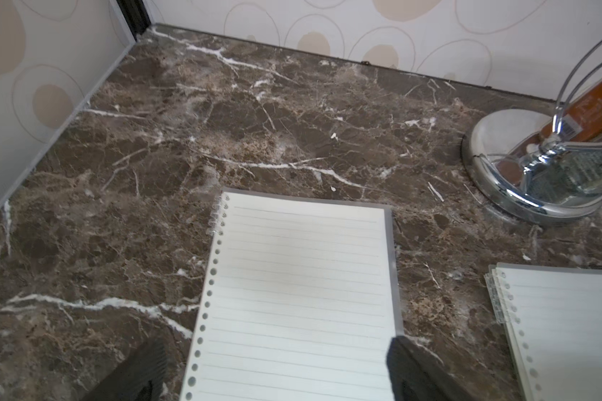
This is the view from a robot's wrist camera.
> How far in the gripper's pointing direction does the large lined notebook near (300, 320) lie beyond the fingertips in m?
roughly 0.095 m
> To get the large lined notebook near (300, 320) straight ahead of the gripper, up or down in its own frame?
down
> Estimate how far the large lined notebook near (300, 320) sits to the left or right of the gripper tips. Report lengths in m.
0.024 m right
